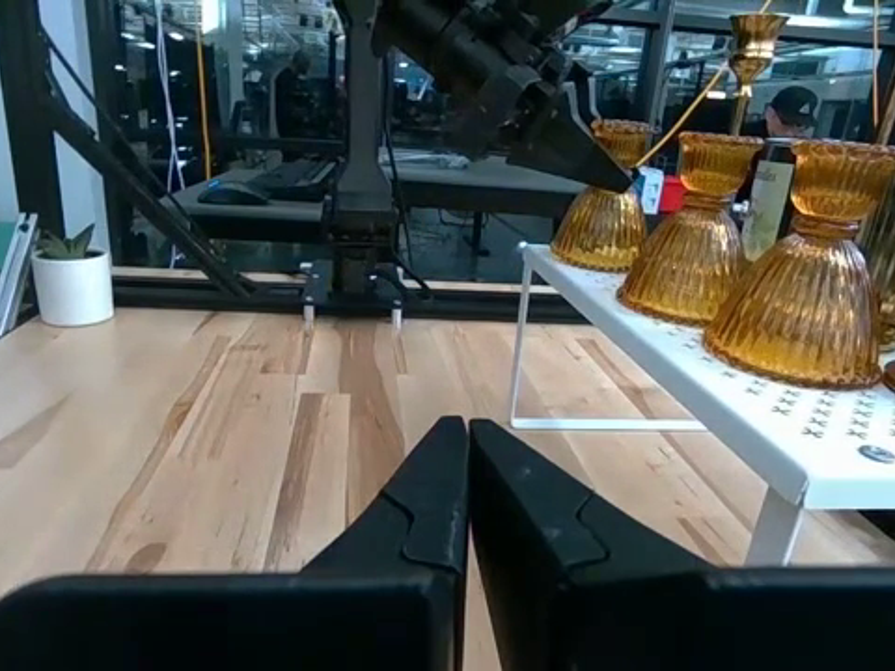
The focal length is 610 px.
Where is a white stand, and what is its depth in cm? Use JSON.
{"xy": [640, 425], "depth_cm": 52.4}
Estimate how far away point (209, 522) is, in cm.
36.6
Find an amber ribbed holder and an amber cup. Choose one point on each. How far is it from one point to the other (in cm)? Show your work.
Amber ribbed holder: at (793, 328), depth: about 23.4 cm
Amber cup: at (603, 226), depth: about 39.1 cm
Difference in the image plane: about 7.3 cm
Depth difference = 39.1 - 23.4 = 15.7 cm
Total distance = sqrt(difference in the image plane^2 + depth difference^2) = sqrt(7.3^2 + 15.7^2) = 17.3 cm
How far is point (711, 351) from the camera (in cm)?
26.2
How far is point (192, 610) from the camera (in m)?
0.035
